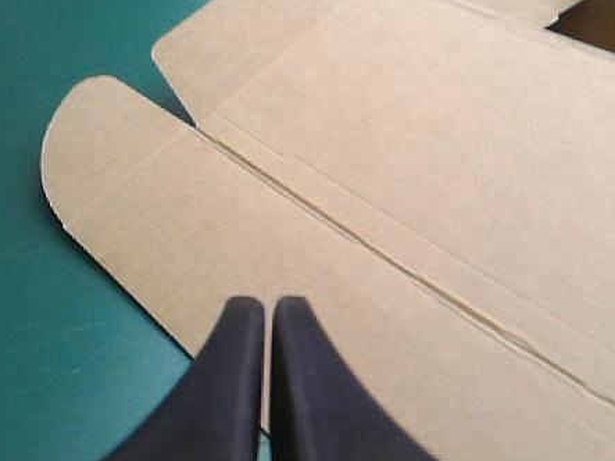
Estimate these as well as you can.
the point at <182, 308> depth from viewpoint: 35.7cm
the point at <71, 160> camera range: 41.8cm
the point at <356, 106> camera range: 41.4cm
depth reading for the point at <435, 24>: 44.4cm
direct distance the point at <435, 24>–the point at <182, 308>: 24.5cm
